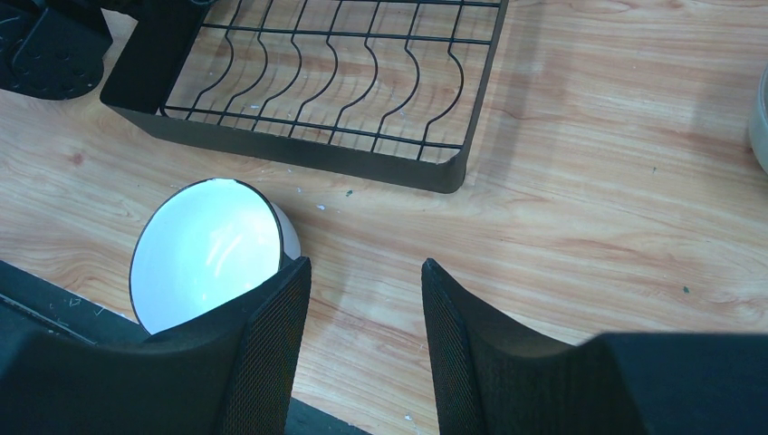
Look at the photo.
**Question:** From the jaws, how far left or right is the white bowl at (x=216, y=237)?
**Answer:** That's 119 mm left.

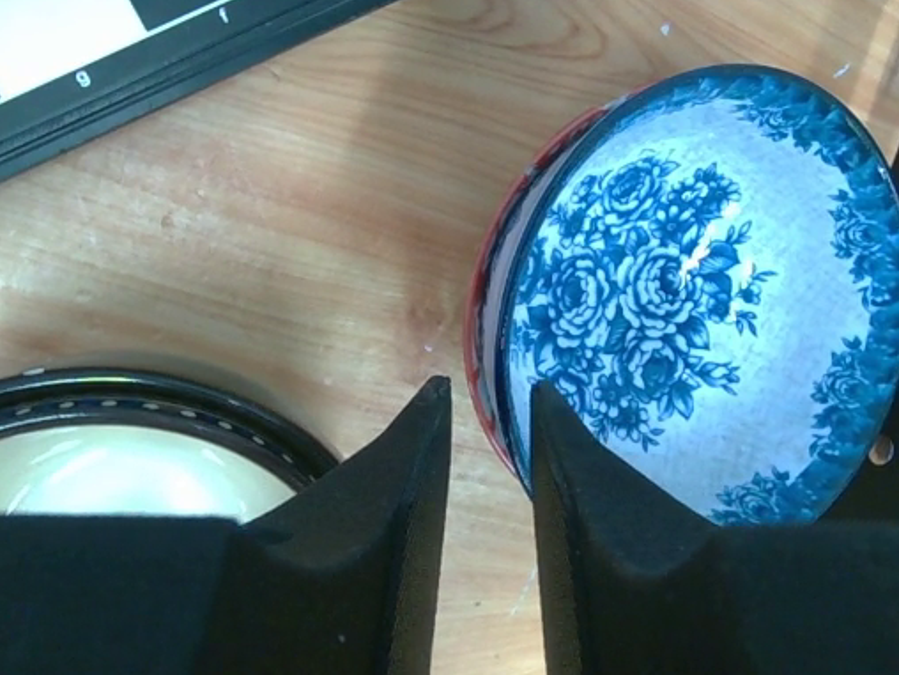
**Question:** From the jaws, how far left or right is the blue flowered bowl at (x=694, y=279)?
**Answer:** That's 52 mm right.

